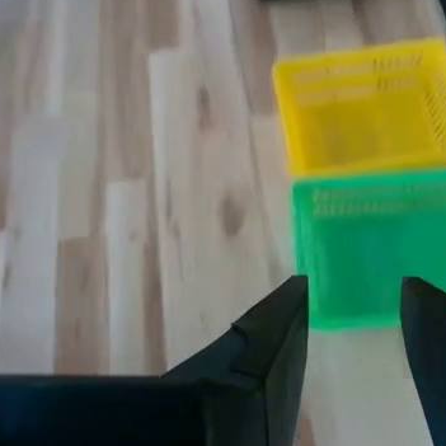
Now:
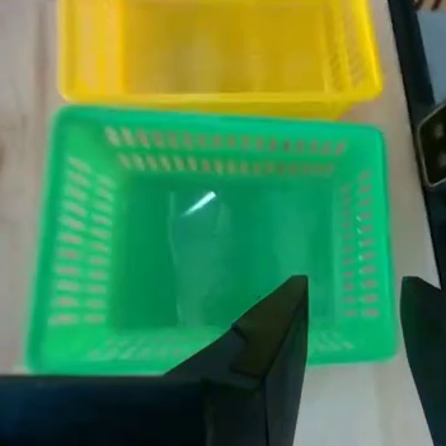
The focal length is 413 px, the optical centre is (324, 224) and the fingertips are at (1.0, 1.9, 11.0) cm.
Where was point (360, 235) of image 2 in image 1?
out of view
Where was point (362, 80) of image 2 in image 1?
out of view
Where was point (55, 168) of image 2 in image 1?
[297, 222]
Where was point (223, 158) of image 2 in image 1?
[377, 201]
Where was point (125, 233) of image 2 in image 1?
[322, 257]
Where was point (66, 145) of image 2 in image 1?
[298, 203]
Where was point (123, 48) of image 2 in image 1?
[299, 140]
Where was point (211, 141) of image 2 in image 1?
[371, 191]
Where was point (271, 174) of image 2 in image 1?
[409, 208]
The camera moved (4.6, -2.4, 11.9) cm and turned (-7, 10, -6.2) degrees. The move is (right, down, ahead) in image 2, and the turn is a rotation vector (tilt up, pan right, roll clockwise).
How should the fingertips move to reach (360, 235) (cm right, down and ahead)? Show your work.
Match in image 1: out of view, so can't triangulate
Depth by eye ≈ 22.3 cm
Right of the camera = (x - centre x) × depth / focal length = (360 - 324) × 22.3 / 413 = 1.9 cm
Down from the camera = (y - centre y) × depth / focal length = (235 - 224) × 22.3 / 413 = 0.6 cm
Offset = (right, down, depth) - fingertips = (1.9, 0.6, 22.3) - (1.0, 1.9, 11.0) = (0.9, -1.3, 11.3) cm
If I closed now, would that point be between the fingertips? no
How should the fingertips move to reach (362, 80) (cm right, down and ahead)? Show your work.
Match in image 1: out of view, so can't triangulate
Depth by eye ≈ 22.8 cm
Right of the camera = (x - centre x) × depth / focal length = (362 - 324) × 22.8 / 413 = 2.1 cm
Down from the camera = (y - centre y) × depth / focal length = (80 - 224) × 22.8 / 413 = -7.9 cm
Offset = (right, down, depth) - fingertips = (2.1, -7.9, 22.8) - (1.0, 1.9, 11.0) = (1.1, -9.8, 11.8) cm
If I closed now, would that point be between the fingertips? no
